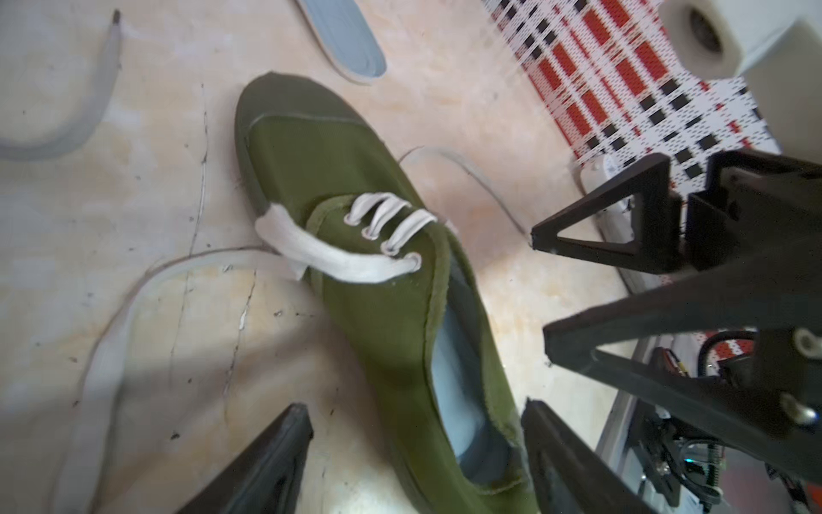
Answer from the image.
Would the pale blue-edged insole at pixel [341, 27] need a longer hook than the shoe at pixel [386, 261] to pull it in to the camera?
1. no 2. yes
2. yes
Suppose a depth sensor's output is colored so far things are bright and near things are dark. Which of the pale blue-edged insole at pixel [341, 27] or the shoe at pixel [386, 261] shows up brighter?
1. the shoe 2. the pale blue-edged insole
2. the pale blue-edged insole
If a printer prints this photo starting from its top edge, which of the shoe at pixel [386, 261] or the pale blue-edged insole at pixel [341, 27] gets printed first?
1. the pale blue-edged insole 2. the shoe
1. the pale blue-edged insole
